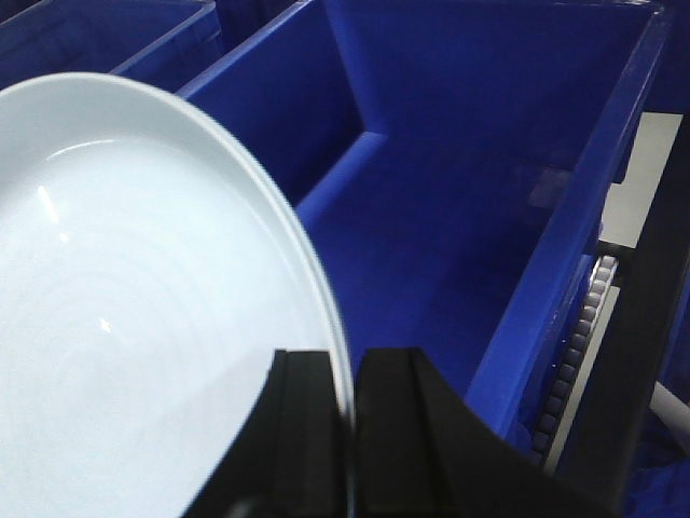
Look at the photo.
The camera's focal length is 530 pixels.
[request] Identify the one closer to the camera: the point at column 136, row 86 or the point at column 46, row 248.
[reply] the point at column 136, row 86
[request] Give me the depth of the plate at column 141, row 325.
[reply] 15.6cm
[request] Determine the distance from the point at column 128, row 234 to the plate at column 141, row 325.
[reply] 2.7cm
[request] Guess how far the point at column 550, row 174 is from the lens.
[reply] 53.7cm
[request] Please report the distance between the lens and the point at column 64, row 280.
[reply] 16.6cm
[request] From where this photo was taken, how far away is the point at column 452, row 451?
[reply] 7.8cm
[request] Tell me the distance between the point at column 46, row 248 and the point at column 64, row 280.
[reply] 1.2cm
